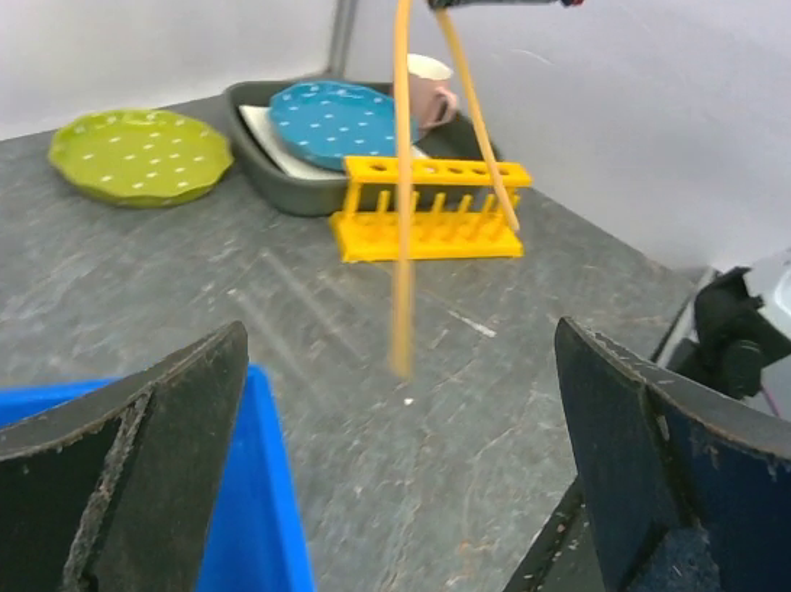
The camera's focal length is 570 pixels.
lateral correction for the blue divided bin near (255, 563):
left
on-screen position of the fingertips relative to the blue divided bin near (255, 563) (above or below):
above
